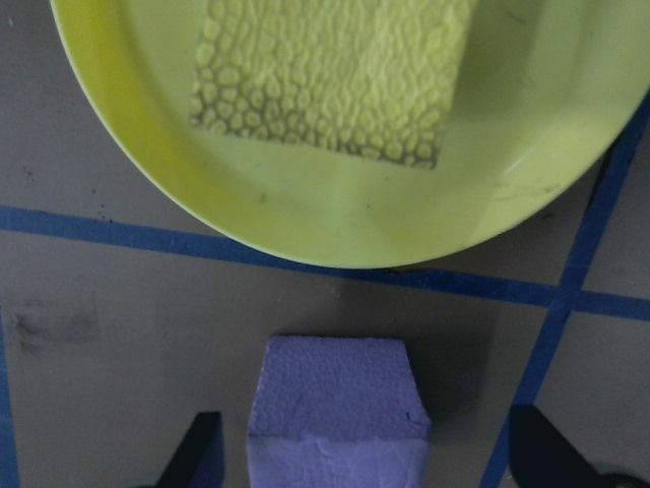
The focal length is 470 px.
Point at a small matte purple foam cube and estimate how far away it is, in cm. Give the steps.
Location: (339, 412)
Edges: (251, 411), (425, 411)
Span in pixels = 425 - 251 = 174 px
Physical span: about 5.9 cm
Distance = focal length * physical span / span in pixels = 470 * 5.9 / 174 = 15.9 cm
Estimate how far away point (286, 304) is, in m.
0.20
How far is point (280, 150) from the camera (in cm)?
16.9
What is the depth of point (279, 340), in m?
0.20
